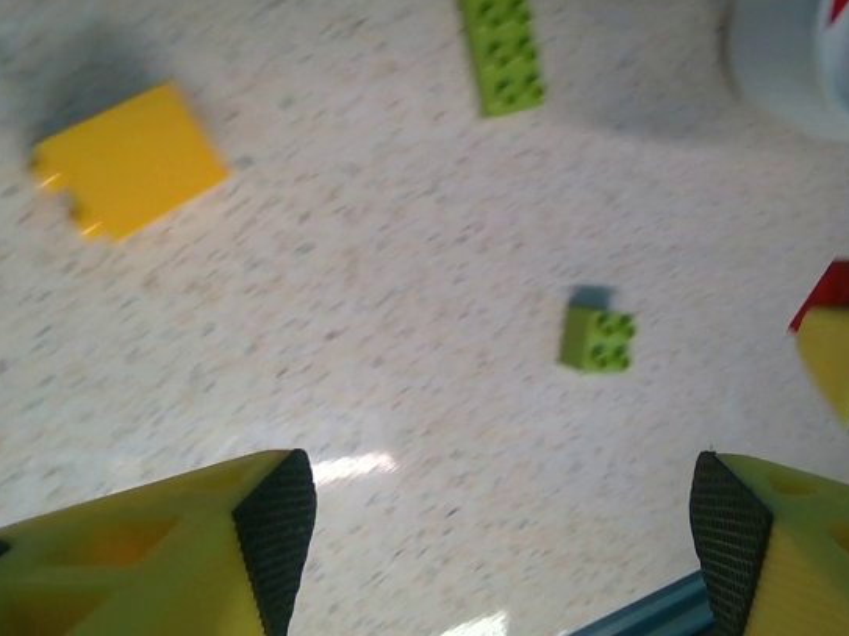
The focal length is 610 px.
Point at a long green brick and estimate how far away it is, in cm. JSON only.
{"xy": [499, 11], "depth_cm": 25.5}
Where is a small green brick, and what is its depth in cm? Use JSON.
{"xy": [598, 338], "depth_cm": 30.2}
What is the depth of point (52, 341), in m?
0.188
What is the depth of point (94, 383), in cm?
19.7
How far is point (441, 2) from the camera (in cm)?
25.0
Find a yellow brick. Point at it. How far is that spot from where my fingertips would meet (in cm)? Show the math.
Where the fingertips would meet: at (502, 483), depth ~ 9.3 cm
Yellow brick: at (132, 160), depth ~ 16.8 cm
Forward = object depth - fingertip depth = 16.8 - 9.3 = 7.5 cm
Right of the fingertips ~ -10.2 cm
Down from the fingertips ~ -6.2 cm
Total distance = sqrt(forward**2 + right**2 + down**2) = sqrt(7.5**2 + (-10.2)**2 + (-6.2)**2) = 14.1 cm
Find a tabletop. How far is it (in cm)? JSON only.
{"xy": [354, 292], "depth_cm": 24.5}
